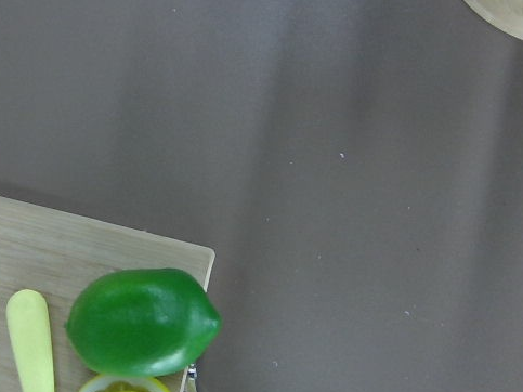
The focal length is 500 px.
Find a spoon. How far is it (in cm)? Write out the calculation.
Location: (27, 308)
Edges: (16, 363), (53, 359)
Span in pixels = √((53 − 16)² + (363 − 359)²) = 37 px
Physical span ≈ 1.9 cm
Distance from the camera = focal length × physical span ÷ span in pixels = 500 × 1.9 ÷ 37 = 25.7 cm
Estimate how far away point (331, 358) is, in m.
0.28
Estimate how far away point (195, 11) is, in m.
0.28
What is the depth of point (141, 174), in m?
0.28
